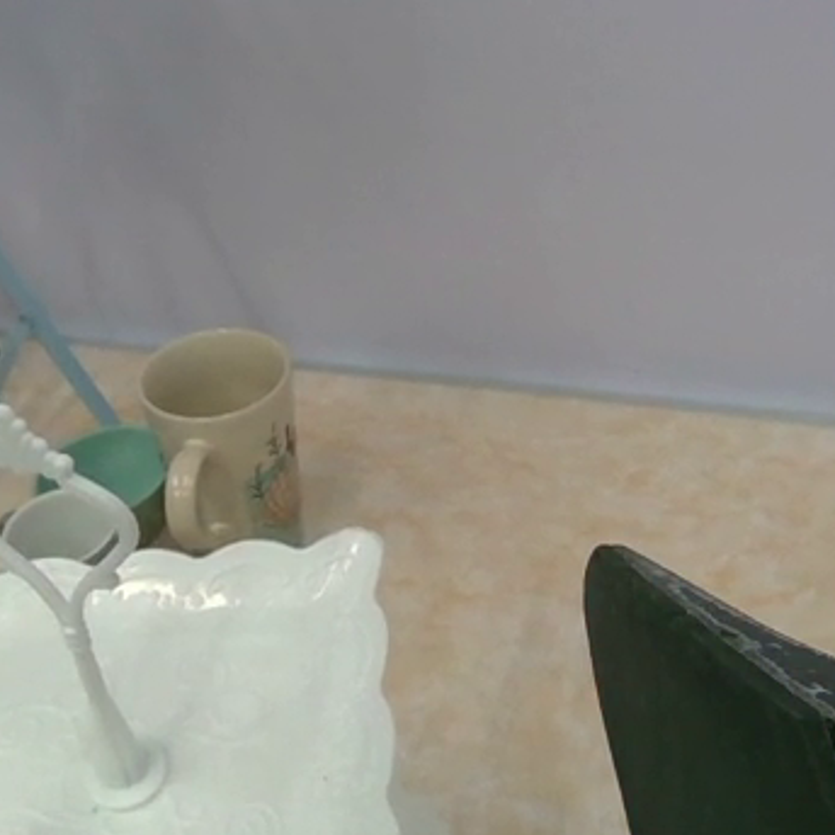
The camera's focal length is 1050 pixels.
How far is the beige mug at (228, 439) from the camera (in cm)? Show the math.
Real span ≈ 7.9 cm
Edges: (164, 444), (295, 435)
Apparent span = √((295 − 164)² + (444 − 435)²) = 131 px
Distance from the camera = focal length × real span ÷ apparent span = 1050 × 7.9 ÷ 131 = 63.3 cm
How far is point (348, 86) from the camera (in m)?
0.732
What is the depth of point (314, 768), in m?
0.271
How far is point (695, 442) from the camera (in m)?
0.736
